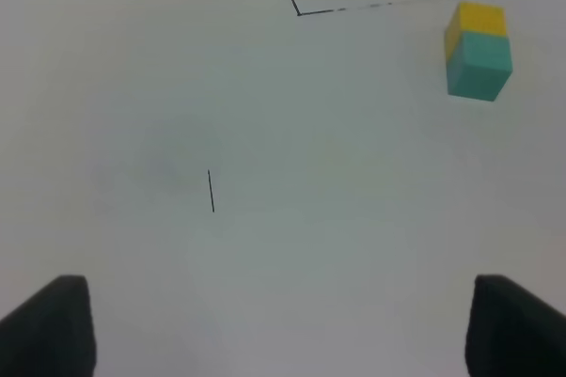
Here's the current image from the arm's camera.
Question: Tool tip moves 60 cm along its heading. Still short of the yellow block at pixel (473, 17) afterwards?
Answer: no

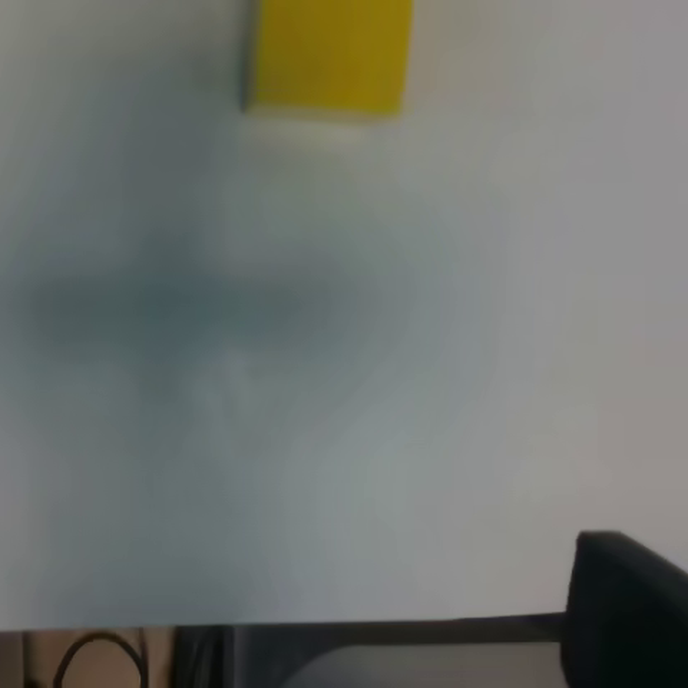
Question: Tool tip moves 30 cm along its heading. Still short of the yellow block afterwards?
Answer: no

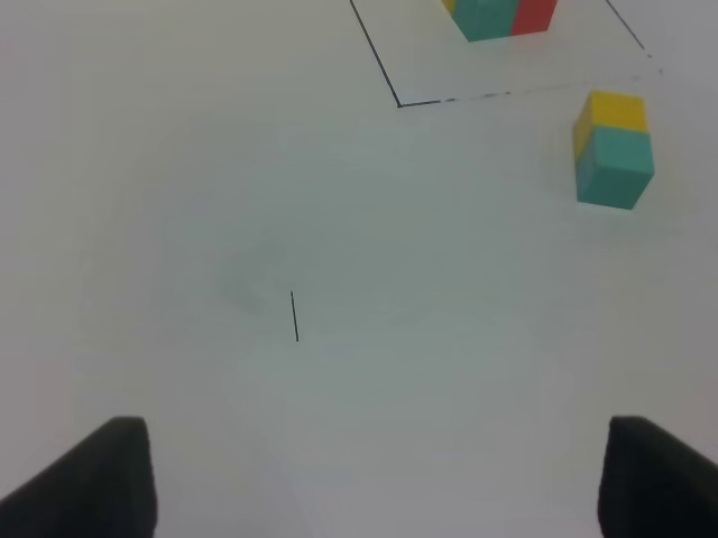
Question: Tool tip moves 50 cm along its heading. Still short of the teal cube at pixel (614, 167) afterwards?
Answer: no

